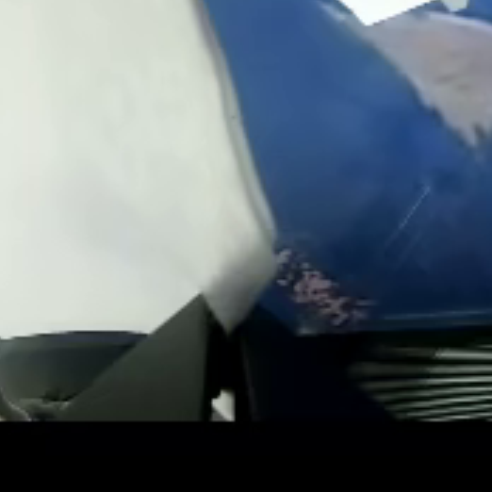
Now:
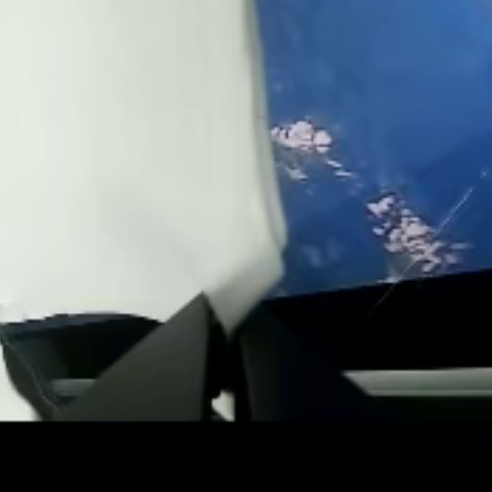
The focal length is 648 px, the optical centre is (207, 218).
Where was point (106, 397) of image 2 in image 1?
on the gripper
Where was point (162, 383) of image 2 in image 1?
on the gripper
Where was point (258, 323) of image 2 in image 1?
on the gripper
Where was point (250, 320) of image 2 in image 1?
on the gripper
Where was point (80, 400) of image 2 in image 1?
on the gripper
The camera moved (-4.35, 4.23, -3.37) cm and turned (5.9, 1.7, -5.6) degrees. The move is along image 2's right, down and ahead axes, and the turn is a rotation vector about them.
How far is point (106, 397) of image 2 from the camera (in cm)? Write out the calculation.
Same point in image 1: it moves with the camera, so can't triangulate
Depth ≈ 12.7 cm
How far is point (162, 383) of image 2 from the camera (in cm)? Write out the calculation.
Same point in image 1: it moves with the camera, so can't triangulate
Depth ≈ 13.1 cm
